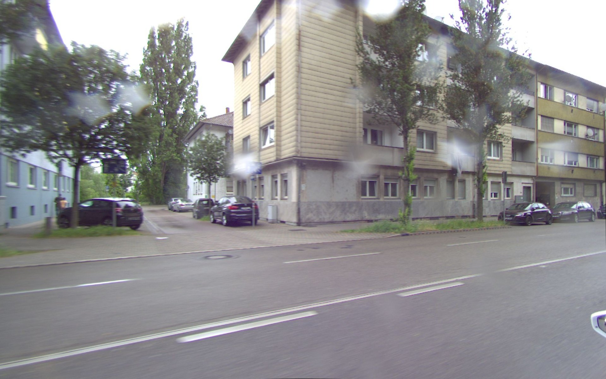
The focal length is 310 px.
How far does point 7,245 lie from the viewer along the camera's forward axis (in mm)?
9441

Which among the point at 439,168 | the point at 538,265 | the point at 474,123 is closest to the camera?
the point at 538,265

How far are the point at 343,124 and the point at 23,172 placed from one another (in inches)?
730

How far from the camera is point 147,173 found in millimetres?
55061

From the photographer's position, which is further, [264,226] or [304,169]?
[304,169]

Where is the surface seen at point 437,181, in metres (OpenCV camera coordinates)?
(9.40, -0.73, 22.16)

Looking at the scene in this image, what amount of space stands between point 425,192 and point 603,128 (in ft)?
97.6

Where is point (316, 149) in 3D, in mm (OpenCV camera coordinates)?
(636, -2217, 17139)

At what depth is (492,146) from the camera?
84.4 ft

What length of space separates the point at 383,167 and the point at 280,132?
6.81 metres

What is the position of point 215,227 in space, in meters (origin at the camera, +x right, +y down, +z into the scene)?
(-4.46, 1.70, 15.44)

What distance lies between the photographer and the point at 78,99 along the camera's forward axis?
440 inches

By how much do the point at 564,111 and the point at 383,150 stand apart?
24.5 m

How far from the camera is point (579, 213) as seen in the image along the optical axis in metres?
22.6

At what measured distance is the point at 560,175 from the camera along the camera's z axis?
102 ft

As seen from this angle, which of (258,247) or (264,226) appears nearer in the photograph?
(258,247)

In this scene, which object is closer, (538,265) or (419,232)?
(538,265)

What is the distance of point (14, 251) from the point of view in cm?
868

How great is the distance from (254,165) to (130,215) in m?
6.22

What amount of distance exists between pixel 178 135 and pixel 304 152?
45.3 m

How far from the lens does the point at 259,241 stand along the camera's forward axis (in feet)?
35.6

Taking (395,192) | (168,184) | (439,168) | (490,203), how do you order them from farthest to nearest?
(168,184) > (490,203) > (439,168) > (395,192)

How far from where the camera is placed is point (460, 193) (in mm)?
23770
